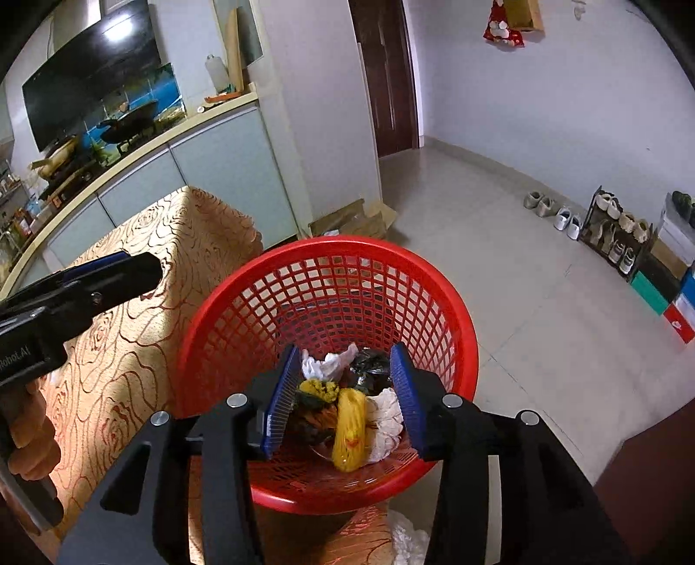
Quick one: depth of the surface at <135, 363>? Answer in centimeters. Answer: about 16.5 cm
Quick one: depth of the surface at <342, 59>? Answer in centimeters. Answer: about 63.9 cm
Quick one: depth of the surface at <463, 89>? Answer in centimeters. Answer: about 137.5 cm
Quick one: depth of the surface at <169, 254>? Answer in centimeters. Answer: about 26.0 cm
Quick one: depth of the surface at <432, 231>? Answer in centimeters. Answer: about 125.1 cm
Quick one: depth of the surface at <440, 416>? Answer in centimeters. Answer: about 7.3 cm
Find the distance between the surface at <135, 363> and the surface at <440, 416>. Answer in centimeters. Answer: about 22.5 cm
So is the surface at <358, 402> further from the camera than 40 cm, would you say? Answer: no
